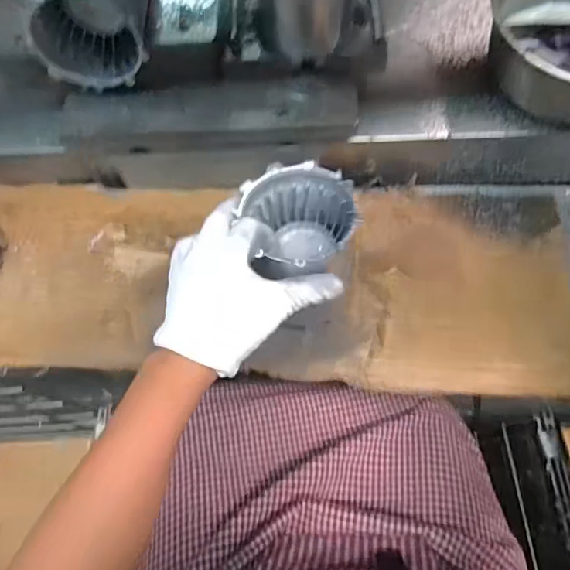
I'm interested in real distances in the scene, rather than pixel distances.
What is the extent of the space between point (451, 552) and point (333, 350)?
0.232 metres

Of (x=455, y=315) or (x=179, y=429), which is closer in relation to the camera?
(x=179, y=429)

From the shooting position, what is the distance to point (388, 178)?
54.2 cm

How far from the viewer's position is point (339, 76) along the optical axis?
46.1 cm

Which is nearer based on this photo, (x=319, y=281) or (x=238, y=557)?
(x=319, y=281)

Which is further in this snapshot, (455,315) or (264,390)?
(264,390)

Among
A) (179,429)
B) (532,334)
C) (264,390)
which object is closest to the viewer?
(179,429)

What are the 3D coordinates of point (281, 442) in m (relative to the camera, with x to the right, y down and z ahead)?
(-0.004, 0.194, 0.602)

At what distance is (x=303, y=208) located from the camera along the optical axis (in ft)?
1.395

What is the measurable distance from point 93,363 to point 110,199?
185 millimetres

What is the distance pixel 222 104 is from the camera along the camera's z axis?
45.9 cm

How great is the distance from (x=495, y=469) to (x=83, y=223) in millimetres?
798

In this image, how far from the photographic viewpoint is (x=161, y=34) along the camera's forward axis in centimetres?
43.2

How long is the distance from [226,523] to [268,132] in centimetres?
39.9

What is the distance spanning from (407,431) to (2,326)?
46.5cm

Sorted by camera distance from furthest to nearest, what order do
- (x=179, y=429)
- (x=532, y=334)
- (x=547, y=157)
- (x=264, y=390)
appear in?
(x=264, y=390), (x=547, y=157), (x=532, y=334), (x=179, y=429)

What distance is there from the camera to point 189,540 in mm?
498

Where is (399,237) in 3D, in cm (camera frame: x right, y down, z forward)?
(11.7, -4.9, 49.4)

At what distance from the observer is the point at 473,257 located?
484 mm

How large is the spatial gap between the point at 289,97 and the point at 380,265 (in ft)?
0.606

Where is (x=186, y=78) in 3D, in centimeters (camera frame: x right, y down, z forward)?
(-9.4, -19.6, 45.7)

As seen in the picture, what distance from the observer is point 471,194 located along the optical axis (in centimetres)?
51.5

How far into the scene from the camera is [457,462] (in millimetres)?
566
